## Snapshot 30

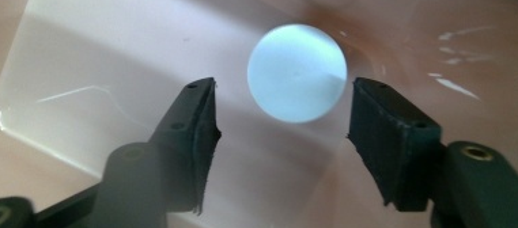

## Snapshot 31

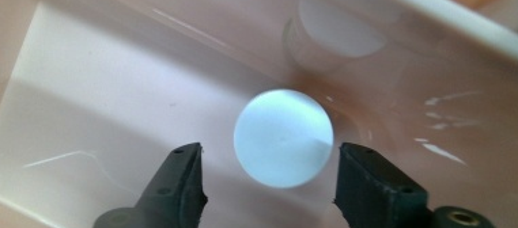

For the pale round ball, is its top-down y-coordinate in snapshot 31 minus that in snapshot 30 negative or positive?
positive
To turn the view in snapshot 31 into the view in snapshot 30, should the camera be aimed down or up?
down
